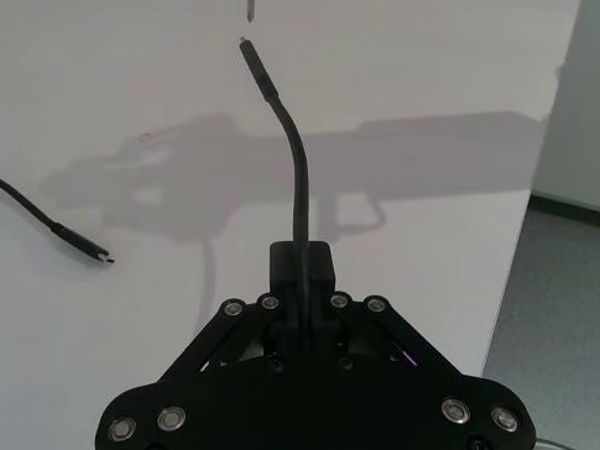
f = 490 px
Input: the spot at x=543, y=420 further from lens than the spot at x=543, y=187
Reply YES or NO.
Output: NO
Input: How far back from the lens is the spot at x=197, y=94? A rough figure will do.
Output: 36 centimeters
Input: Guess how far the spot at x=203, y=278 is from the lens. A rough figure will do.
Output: 26 centimeters
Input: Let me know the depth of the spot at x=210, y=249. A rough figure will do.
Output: 27 centimeters
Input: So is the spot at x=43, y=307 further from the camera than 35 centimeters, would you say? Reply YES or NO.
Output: NO
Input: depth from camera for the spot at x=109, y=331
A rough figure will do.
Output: 24 centimeters
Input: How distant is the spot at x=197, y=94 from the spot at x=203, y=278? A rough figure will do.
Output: 16 centimeters
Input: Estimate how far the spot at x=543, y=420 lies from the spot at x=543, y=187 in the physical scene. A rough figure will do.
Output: 60 centimeters
